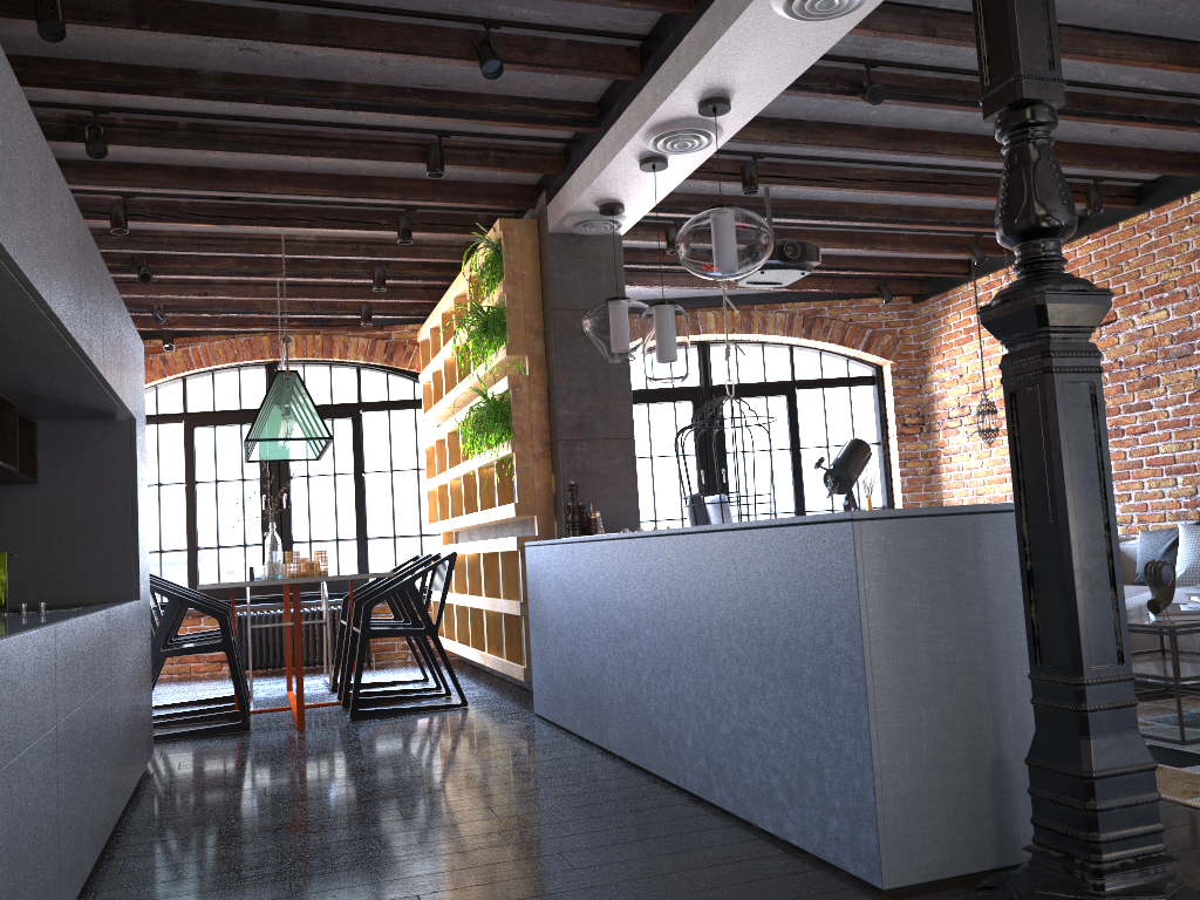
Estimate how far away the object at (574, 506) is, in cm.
506.7
